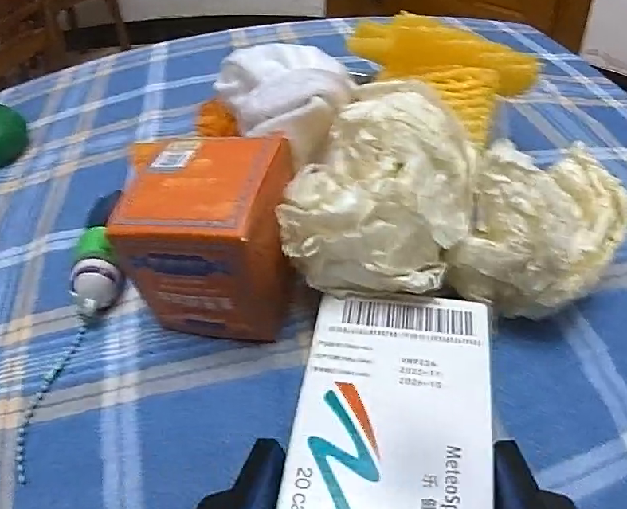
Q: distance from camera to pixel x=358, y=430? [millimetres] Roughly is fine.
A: Pixel x=358, y=430 sits about 110 mm away.
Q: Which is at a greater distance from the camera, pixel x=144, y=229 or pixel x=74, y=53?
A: The farther one is pixel x=74, y=53.
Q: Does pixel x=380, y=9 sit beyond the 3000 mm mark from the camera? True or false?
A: false
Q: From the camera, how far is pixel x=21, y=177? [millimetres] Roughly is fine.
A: About 252 mm.
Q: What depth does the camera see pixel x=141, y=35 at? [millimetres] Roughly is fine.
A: It's about 2138 mm away.
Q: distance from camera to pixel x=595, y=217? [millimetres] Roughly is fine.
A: Looks like 135 mm.
